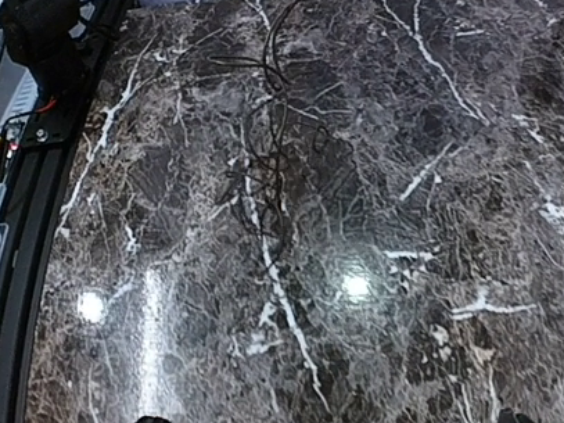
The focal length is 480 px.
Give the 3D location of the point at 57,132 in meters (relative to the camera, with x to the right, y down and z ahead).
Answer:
(-0.249, -0.085, 0.481)

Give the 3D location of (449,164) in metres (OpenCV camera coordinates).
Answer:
(0.153, -0.043, 0.413)

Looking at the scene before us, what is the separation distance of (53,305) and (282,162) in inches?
9.54

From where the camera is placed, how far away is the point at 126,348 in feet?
1.145

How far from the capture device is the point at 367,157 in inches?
16.81

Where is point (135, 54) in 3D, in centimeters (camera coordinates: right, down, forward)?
(-18.7, -19.4, 55.6)

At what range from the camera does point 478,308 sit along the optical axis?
1.103 feet

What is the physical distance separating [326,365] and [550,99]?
1.212 feet

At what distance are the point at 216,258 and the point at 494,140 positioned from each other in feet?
0.923

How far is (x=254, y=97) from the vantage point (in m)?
0.486

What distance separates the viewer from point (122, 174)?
44.8 centimetres

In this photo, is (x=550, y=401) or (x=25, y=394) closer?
(x=550, y=401)

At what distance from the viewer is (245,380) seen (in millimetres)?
328

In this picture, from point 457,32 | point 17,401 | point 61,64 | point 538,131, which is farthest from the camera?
point 457,32

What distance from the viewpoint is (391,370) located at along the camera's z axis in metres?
0.320

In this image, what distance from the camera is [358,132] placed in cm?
44.6

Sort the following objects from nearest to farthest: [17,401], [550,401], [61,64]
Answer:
[550,401], [17,401], [61,64]

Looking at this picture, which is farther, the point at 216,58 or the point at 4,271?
the point at 216,58

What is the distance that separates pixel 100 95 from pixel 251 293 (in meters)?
0.316

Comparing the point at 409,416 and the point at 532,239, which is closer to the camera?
the point at 409,416

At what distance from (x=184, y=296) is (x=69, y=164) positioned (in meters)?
0.208

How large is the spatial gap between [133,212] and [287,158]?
15.0 cm

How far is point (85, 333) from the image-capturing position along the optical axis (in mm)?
359
